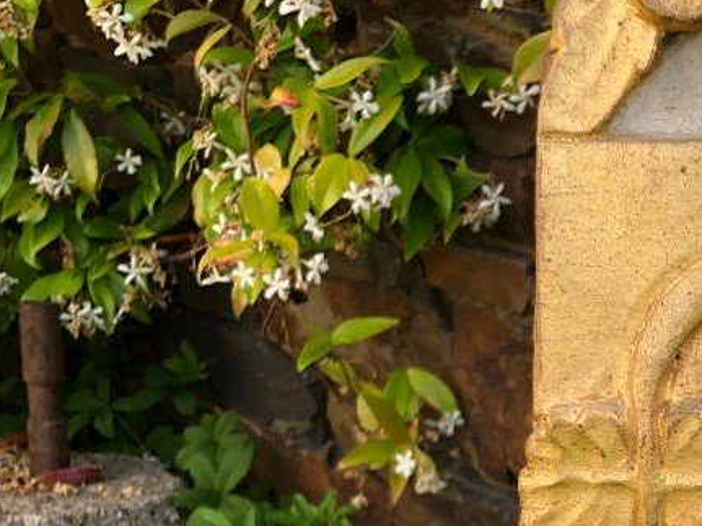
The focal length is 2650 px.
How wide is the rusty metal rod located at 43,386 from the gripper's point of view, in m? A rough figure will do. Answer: 0.02m.
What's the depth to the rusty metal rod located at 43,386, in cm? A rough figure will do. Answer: 140cm.
